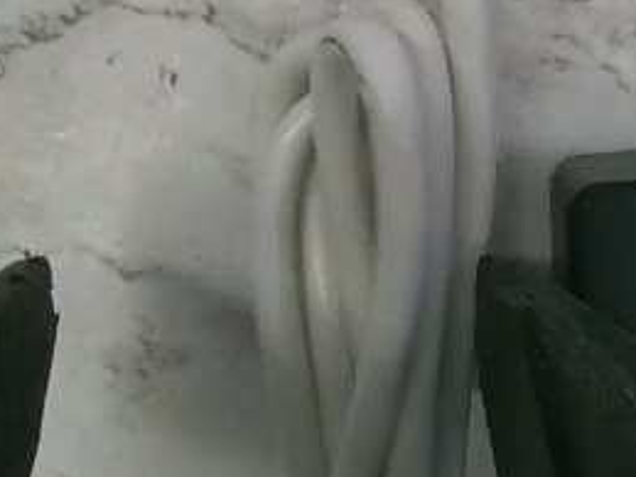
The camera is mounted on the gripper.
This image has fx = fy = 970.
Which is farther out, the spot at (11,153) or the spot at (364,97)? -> spot at (11,153)
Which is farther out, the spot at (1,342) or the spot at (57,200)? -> spot at (57,200)
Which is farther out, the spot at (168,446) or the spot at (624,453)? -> spot at (168,446)
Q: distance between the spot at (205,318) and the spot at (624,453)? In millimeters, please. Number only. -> 106
